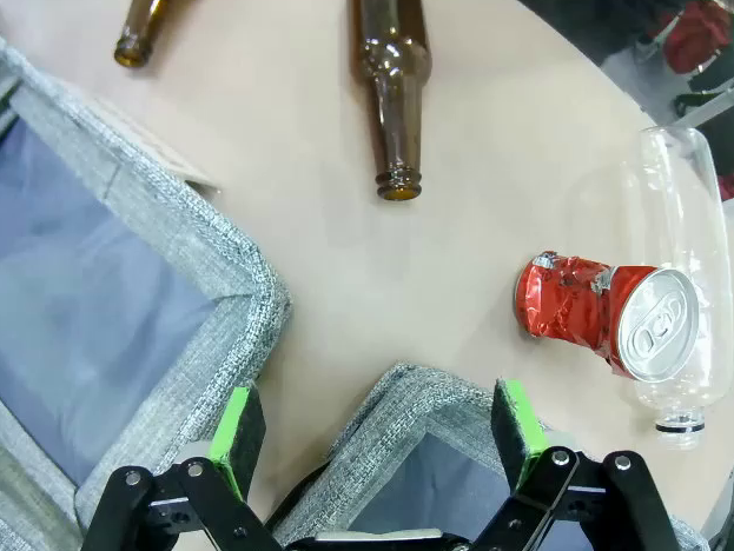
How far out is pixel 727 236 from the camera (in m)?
0.32

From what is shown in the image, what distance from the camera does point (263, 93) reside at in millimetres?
269

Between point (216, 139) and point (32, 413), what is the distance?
0.22 metres

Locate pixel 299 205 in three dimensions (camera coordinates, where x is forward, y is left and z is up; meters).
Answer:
(0.262, 0.042, 0.044)

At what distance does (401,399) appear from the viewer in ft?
0.57

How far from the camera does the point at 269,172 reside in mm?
262

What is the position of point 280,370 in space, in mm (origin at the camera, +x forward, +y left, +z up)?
(247, 51, -56)

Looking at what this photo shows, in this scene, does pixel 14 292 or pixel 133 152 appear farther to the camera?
pixel 14 292

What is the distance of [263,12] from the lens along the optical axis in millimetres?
279

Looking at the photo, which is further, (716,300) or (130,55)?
(716,300)

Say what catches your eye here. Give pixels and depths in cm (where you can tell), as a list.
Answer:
- red crushed can (583,313): 20.3 cm
- Can basket (401,393)
- clear plastic bottle (683,217)

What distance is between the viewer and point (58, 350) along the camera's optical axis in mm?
216

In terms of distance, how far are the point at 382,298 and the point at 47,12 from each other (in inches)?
15.42

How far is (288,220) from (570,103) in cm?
24.5

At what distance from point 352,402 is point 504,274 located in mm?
128

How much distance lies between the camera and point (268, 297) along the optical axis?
0.16 metres

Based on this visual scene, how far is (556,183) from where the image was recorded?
290 mm
